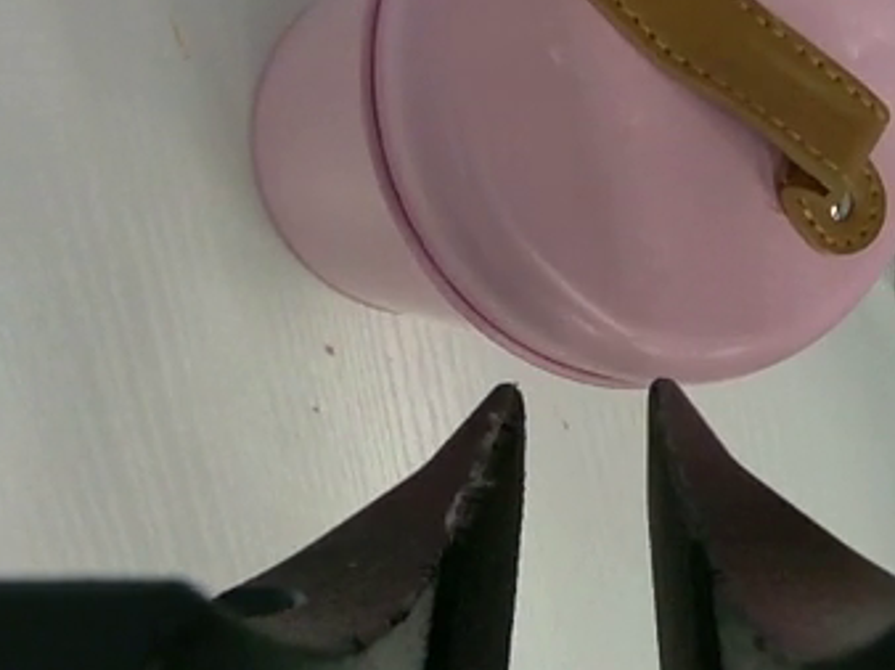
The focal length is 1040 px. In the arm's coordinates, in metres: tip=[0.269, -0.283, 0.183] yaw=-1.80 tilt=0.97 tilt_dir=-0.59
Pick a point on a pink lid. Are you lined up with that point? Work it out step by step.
Pink lid: at (581, 202)
Going straight down, the gripper lands at: (313, 341)
Offset right in the image ≈ 0.007 m
Offset up in the image ≈ 0.029 m
Image right, in the arm's axes = (cos(yaw), sin(yaw)) = (cos(-1.80), sin(-1.80)) = (-0.227, -0.974)
Image up, in the arm's axes = (-sin(yaw), cos(yaw)) = (0.974, -0.227)
Move = offset right × image right + offset up × image up = 0.007 × (-0.227, -0.974) + 0.029 × (0.974, -0.227) = (0.027, -0.013) m
New position = tip + move = (0.269, -0.283) + (0.027, -0.013) = (0.296, -0.296) m
Length of the move = √(0.027² + (-0.013)²) = 0.030 m
Lined up (within 0.02 m)? 0.030 ≥ 0.02, so no
